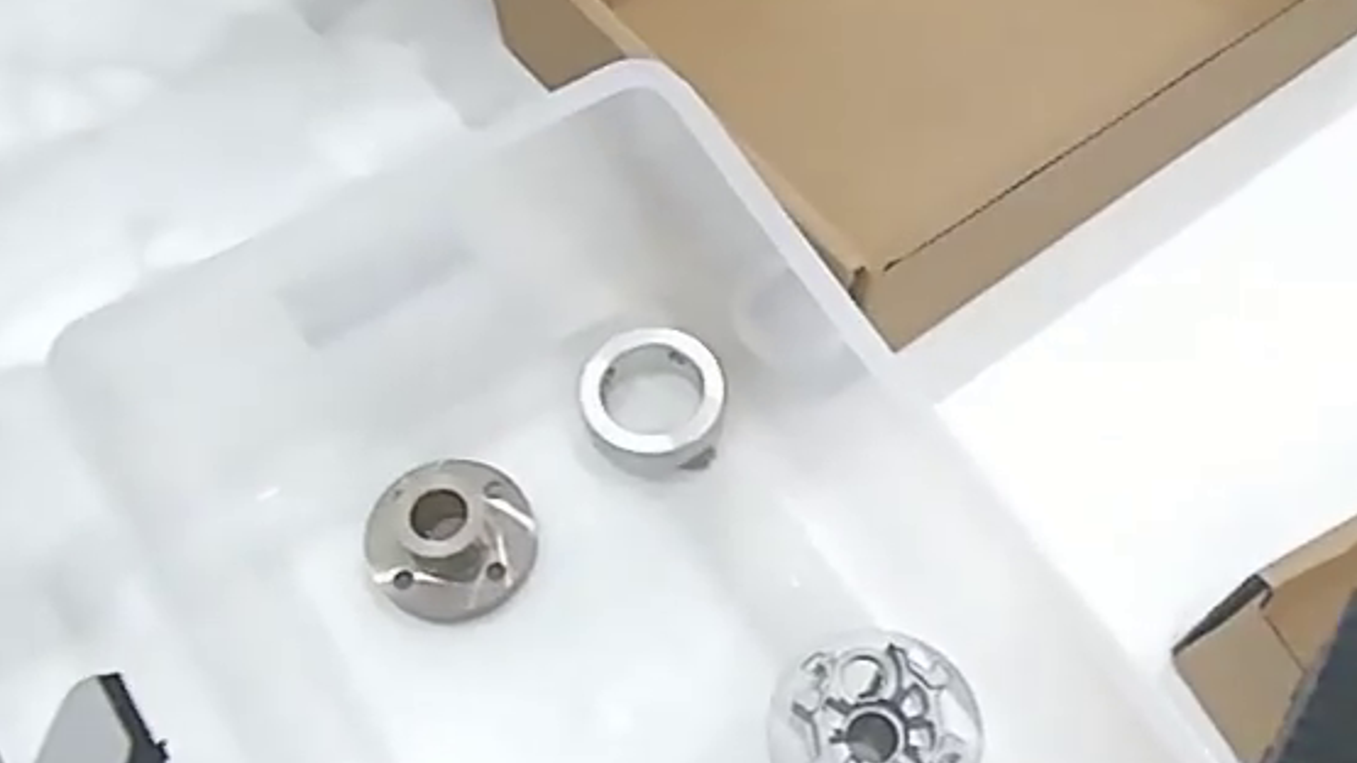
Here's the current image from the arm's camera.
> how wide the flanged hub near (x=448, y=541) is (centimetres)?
roughly 5.5 cm
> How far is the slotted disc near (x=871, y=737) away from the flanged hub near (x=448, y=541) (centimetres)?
I'd say 14.5 cm.
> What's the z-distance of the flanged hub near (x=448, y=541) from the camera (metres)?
Roughly 0.368 m from the viewpoint.
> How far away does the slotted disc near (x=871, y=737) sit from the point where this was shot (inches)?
Looks like 12.9 in.
